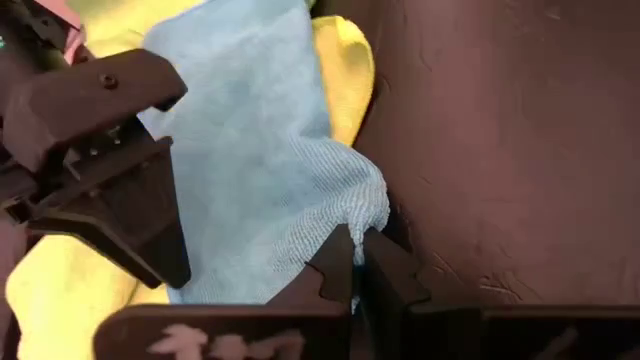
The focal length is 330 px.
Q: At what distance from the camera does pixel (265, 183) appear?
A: Looks like 18.3 cm.
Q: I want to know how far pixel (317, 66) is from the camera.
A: Around 19.6 cm.
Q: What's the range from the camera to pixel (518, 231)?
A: The depth is 14.5 cm.
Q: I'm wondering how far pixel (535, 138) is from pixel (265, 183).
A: Best guess: 13.8 cm.
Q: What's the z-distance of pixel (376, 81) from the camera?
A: 19.7 cm from the camera.
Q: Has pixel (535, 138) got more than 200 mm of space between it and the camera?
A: no
